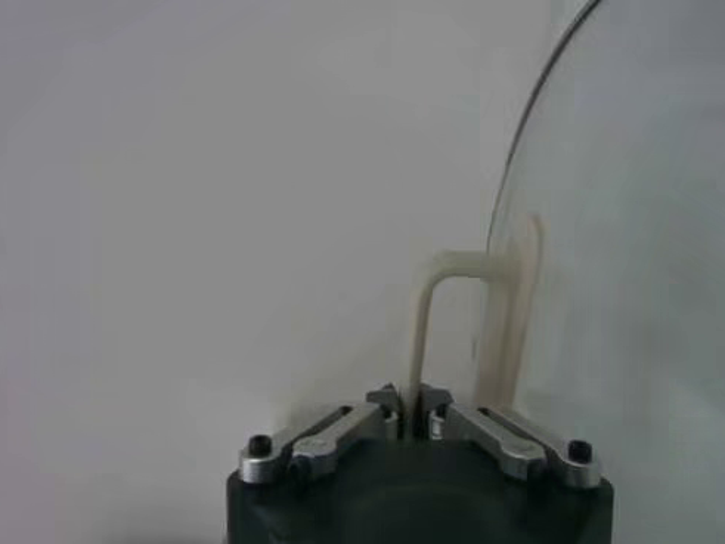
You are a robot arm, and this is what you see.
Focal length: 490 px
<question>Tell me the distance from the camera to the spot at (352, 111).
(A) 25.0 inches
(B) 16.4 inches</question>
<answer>B</answer>
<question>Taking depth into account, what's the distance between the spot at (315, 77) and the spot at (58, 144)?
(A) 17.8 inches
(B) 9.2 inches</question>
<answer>B</answer>
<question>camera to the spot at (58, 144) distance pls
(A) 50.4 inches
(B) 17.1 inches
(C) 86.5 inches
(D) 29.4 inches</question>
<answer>B</answer>
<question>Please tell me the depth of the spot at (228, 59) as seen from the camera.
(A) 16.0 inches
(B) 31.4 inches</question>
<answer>A</answer>
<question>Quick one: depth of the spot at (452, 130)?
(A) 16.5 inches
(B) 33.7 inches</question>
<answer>A</answer>
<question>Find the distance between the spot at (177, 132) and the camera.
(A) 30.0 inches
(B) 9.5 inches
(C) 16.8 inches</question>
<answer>C</answer>
